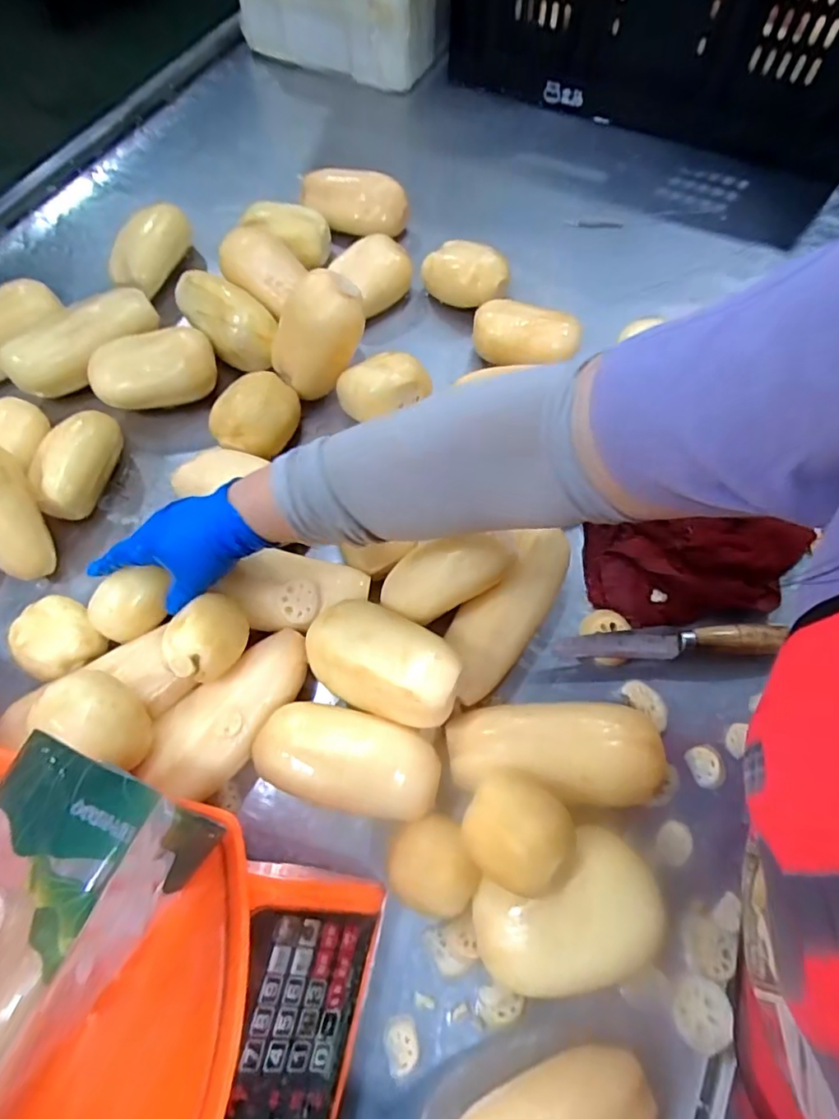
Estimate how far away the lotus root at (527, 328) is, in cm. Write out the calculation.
Edge pixels: (472, 332), (581, 332)
Real span ≈ 12.1 cm
Span in the image = 581 − 472 = 109 px
Focal length ≈ 560 px
Depth = focal length × real span / span in the image = 560 × 12.1 / 109 = 62.2 cm
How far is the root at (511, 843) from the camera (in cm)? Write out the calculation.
Edge pixels: (466, 809), (569, 860)
Real span ≈ 7.7 cm
Span in the image = √((569 − 466)² + (860 − 809)²) = 115 px
Depth = focal length × real span / span in the image = 560 × 7.7 / 115 = 37.5 cm
